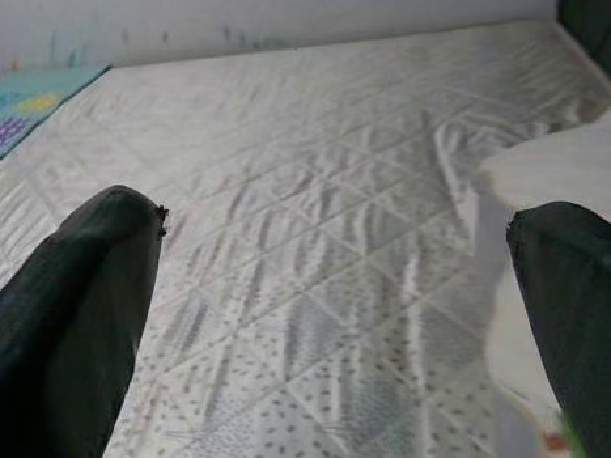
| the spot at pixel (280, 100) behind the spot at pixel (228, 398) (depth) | 615mm |
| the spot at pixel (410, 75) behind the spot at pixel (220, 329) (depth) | 532mm |
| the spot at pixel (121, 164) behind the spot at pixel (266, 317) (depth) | 398mm |
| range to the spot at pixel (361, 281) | 697mm |
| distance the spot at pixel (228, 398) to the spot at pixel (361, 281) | 223mm |
